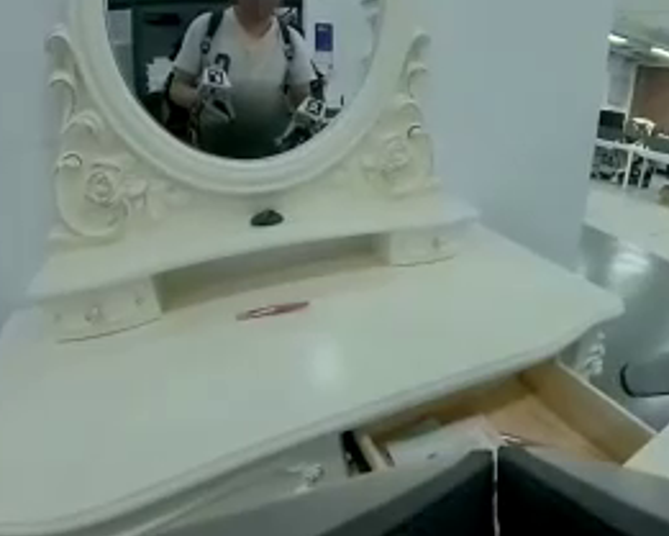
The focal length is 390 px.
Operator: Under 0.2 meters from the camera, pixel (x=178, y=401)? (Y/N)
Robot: N
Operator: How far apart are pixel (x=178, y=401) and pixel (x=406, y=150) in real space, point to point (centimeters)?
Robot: 56.5 centimeters
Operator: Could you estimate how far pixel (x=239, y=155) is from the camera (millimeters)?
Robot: 689 millimeters
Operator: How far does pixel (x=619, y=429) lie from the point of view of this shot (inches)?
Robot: 15.7 inches
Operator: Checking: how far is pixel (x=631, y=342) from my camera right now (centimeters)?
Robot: 155.5 centimeters
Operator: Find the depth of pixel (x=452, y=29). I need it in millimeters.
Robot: 671 millimeters
